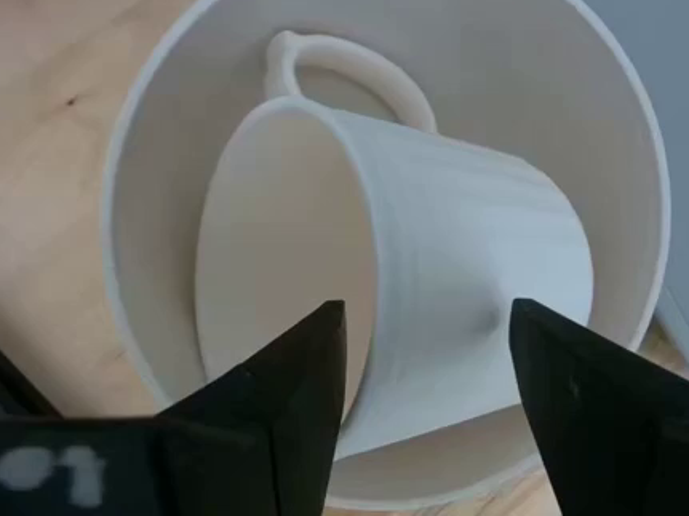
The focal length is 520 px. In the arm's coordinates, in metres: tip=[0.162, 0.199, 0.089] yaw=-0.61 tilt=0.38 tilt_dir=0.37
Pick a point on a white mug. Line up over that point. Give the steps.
White mug: at (371, 213)
Going straight down, the gripper lands at: (435, 323)
Gap right in the image ≈ -0.014 m
Gap up in the image ≈ 0.023 m
Image right, in the arm's axes = (cos(yaw), sin(yaw)) = (cos(-0.61), sin(-0.61)) = (0.820, -0.573)
Image up, in the arm's axes = (-sin(yaw), cos(yaw)) = (0.573, 0.820)
Move = gap right × image right + gap up × image up = -0.014 × (0.820, -0.573) + 0.023 × (0.573, 0.820) = (0.002, 0.027) m
Goal = tip + move = (0.162, 0.199) + (0.002, 0.027) = (0.164, 0.226) m
Distance to move = √(0.002² + 0.027²) = 0.027 m
Lined up to begin with (within 0.02 m)? 0.027 ≥ 0.02, so no
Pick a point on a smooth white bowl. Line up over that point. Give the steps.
Smooth white bowl: at (509, 53)
Going straight down, the gripper lands at: (435, 323)
Gap right in the image ≈ 0.037 m
Gap up in the image ≈ 0.072 m
Image right, in the arm's axes = (cos(yaw), sin(yaw)) = (cos(-0.61), sin(-0.61)) = (0.820, -0.573)
Image up, in the arm's axes = (-sin(yaw), cos(yaw)) = (0.573, 0.820)
Move = gap right × image right + gap up × image up = 0.037 × (0.820, -0.573) + 0.072 × (0.573, 0.820) = (0.072, 0.038) m
Goal = tip + move = (0.162, 0.199) + (0.072, 0.038) = (0.234, 0.237) m
Distance to move = √(0.072² + 0.038²) = 0.081 m
Lined up to begin with (within 0.02 m)? 0.081 ≥ 0.02, so no
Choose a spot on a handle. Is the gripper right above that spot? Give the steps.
Handle: at (322, 51)
Going straight down, the gripper lands at: (435, 323)
Gap right in the image ≈ -0.018 m
Gap up in the image ≈ 0.071 m
Image right, in the arm's axes = (cos(yaw), sin(yaw)) = (cos(-0.61), sin(-0.61)) = (0.820, -0.573)
Image up, in the arm's axes = (-sin(yaw), cos(yaw)) = (0.573, 0.820)
Move = gap right × image right + gap up × image up = -0.018 × (0.820, -0.573) + 0.071 × (0.573, 0.820) = (0.026, 0.069) m
Goal = tip + move = (0.162, 0.199) + (0.026, 0.069) = (0.188, 0.268) m
Distance to move = √(0.026² + 0.069²) = 0.074 m
Lined up (within 0.02 m)? 0.074 ≥ 0.02, so no
